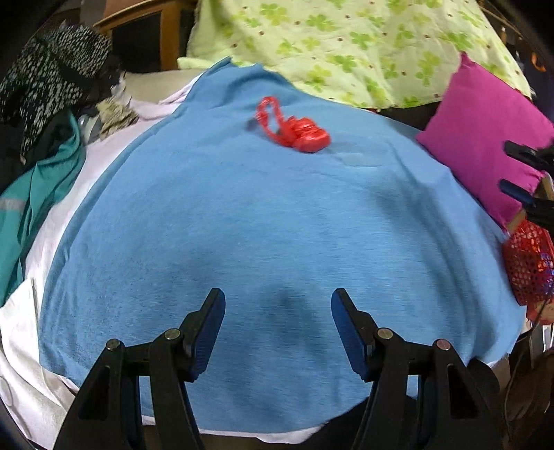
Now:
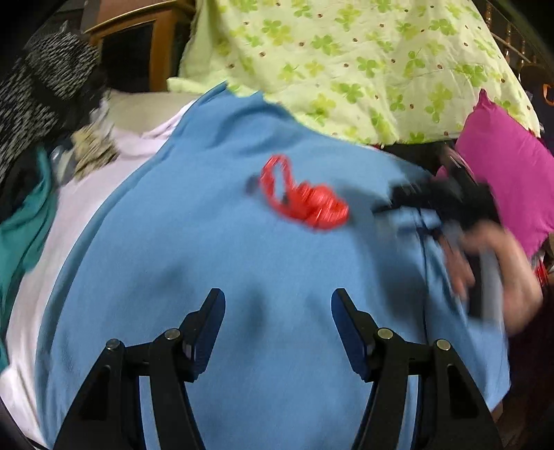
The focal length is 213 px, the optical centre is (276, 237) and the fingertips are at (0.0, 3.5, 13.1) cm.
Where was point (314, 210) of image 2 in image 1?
[299, 135]
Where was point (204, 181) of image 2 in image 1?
[213, 126]
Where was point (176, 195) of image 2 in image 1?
[190, 135]
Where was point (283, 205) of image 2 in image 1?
[275, 134]
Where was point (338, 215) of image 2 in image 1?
[320, 138]
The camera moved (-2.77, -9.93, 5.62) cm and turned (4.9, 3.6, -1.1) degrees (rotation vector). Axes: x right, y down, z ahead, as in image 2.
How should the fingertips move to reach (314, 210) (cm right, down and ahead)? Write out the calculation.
Match in image 1: (299, 135)
Lens distortion: too large to triangulate
Depth by eye ≈ 26.5 cm
Right of the camera = (x - centre x) × depth / focal length = (314 - 276) × 26.5 / 213 = 4.7 cm
Down from the camera = (y - centre y) × depth / focal length = (210 - 237) × 26.5 / 213 = -3.4 cm
Offset = (right, down, depth) - fingertips = (4.7, -3.4, 26.5) - (0.0, 3.5, 13.1) = (4.7, -6.9, 13.4) cm
Between the fingers? no
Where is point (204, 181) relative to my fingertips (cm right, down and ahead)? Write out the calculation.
Match in image 1: (213, 126)
Lens distortion: too large to triangulate
Depth by eye ≈ 30.9 cm
Right of the camera ≈ -11.3 cm
Down from the camera ≈ -8.7 cm
Offset = (right, down, depth) - fingertips = (-11.3, -8.7, 30.9) - (0.0, 3.5, 13.1) = (-11.3, -12.2, 17.8) cm
Between the fingers? no
